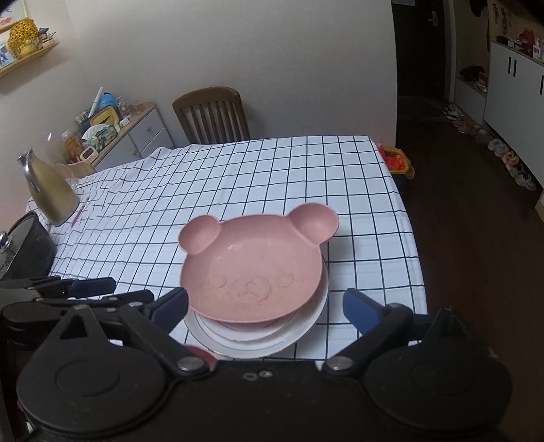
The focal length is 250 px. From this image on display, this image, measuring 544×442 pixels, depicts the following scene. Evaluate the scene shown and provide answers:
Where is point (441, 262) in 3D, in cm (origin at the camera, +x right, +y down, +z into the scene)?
(87.3, 15.6, 104.1)

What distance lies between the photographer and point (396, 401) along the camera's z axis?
0.129ft

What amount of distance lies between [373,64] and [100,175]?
1.27 meters

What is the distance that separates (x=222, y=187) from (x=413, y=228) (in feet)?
3.67

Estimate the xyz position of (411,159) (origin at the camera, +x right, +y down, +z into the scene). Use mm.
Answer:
(1060, -525, 1585)

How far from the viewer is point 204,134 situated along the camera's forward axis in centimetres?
133.4

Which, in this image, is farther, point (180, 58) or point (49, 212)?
point (180, 58)

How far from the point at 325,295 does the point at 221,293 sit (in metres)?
0.14

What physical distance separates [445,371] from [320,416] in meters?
0.04

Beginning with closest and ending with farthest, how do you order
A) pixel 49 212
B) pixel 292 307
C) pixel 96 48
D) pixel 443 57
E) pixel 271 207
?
pixel 292 307 < pixel 271 207 < pixel 49 212 < pixel 96 48 < pixel 443 57

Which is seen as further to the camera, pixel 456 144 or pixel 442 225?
pixel 456 144

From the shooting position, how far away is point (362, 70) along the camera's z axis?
3.149 feet

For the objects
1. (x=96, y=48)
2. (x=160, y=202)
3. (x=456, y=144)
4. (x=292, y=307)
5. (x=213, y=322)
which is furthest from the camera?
(x=456, y=144)

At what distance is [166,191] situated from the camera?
58.8 cm

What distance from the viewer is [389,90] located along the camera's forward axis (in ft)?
3.30

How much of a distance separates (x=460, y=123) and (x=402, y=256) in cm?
242.7

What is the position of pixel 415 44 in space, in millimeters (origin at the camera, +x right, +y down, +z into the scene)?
(1564, -1961, 1747)

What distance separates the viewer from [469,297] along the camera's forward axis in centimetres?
88.0

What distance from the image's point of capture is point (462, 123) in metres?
1.72

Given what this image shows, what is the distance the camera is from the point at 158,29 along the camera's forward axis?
2.869 feet

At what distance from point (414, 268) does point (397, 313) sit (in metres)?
0.29

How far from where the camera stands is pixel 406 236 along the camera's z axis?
35.3cm
